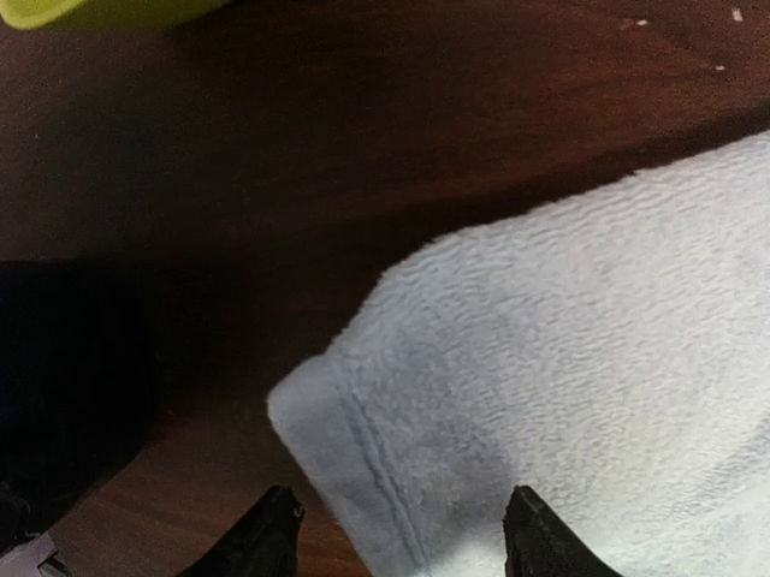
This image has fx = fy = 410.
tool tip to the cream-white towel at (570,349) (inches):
2
